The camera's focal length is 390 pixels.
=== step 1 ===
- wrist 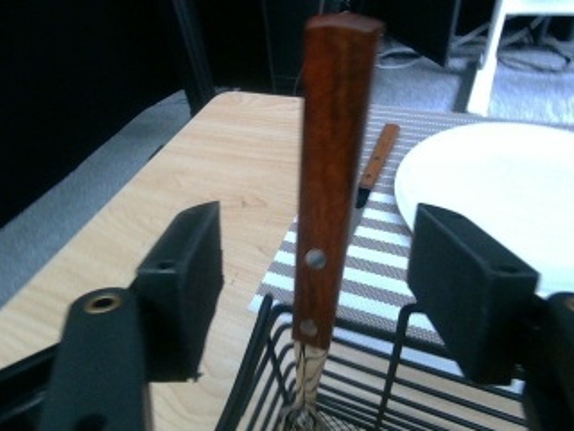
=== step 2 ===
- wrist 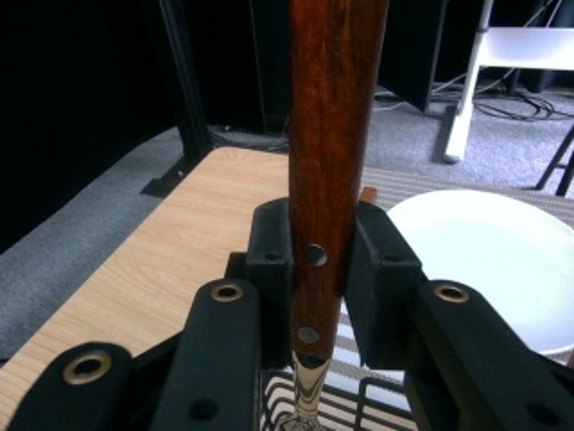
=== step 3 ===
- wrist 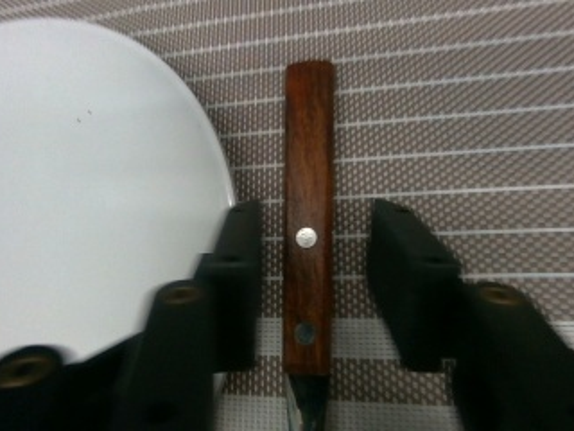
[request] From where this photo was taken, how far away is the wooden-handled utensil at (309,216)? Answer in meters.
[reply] 0.118
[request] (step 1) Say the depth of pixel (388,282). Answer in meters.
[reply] 0.292
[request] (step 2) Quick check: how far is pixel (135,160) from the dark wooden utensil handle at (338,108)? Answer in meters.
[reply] 1.867
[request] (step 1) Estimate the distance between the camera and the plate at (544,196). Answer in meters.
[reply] 0.329
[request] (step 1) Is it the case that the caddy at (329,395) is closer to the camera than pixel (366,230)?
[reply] yes
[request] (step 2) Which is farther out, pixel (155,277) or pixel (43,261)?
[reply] pixel (43,261)
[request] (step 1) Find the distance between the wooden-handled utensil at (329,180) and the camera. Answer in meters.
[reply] 0.100
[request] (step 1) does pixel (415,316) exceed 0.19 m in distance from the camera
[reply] yes
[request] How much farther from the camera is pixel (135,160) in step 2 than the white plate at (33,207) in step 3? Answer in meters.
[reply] 1.631
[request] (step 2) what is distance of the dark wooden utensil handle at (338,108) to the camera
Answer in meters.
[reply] 0.064
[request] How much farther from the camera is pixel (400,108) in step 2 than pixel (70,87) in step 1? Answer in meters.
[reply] 0.836
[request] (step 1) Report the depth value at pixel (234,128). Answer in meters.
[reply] 0.473
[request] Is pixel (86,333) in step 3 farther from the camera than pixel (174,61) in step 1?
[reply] no
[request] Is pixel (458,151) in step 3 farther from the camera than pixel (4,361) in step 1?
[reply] no
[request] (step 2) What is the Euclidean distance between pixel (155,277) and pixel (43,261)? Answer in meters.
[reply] 1.147
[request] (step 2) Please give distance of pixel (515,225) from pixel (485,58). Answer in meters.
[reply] 1.471
